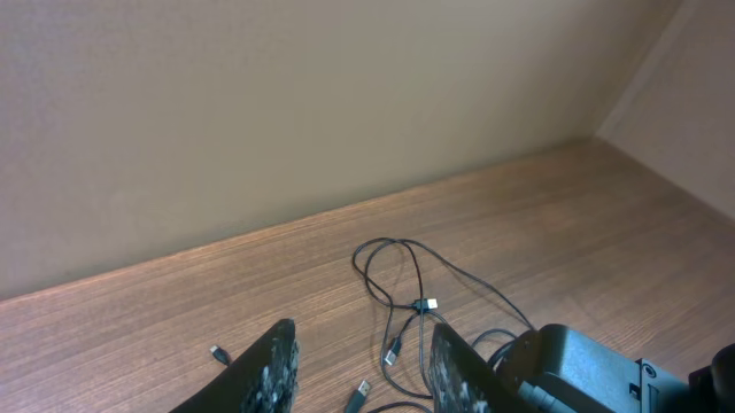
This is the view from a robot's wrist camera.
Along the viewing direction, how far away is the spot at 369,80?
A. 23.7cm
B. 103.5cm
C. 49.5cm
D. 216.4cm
C
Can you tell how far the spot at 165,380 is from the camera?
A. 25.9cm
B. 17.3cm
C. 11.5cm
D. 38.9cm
D
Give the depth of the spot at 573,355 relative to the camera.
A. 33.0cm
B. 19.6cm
B
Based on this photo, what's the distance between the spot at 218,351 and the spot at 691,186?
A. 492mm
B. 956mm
B
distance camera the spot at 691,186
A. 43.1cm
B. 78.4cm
B
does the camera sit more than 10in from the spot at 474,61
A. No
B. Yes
B
